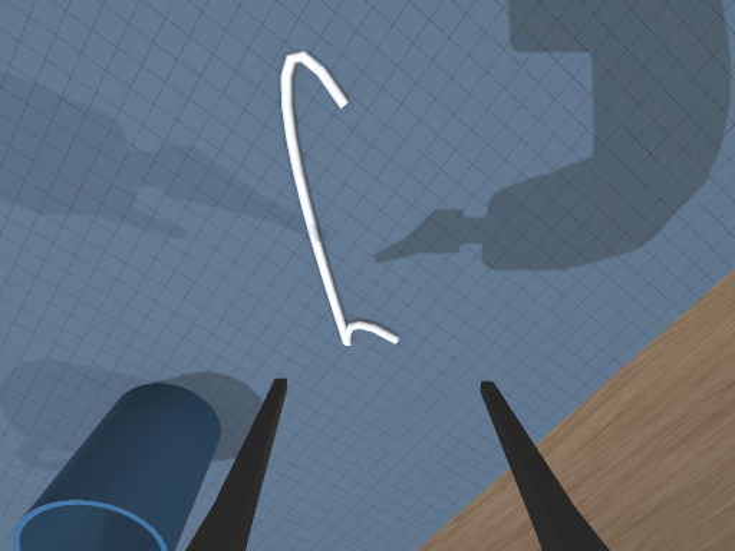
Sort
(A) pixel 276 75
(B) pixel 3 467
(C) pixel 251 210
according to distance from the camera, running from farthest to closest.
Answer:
(B) pixel 3 467
(C) pixel 251 210
(A) pixel 276 75

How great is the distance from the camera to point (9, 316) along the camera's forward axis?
25.3 centimetres

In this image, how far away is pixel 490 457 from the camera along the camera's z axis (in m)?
0.31

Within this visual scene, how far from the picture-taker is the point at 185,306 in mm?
254

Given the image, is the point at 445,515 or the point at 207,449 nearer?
the point at 207,449

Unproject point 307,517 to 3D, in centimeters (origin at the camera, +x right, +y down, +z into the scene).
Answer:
(-4.8, 19.4, 32.7)

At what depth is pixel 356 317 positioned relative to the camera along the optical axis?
0.858 feet

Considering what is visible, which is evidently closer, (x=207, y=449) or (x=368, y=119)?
(x=368, y=119)

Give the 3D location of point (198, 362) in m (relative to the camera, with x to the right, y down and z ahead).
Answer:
(-0.112, 0.057, 0.270)

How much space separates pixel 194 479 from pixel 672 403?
1.62 m

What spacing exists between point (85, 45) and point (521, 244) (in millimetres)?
255

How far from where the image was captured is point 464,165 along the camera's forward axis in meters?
0.23

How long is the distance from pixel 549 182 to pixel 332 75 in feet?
0.44

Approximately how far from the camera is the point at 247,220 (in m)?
0.23

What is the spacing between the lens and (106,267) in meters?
0.24

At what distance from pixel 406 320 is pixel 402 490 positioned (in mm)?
150

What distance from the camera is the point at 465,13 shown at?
201mm
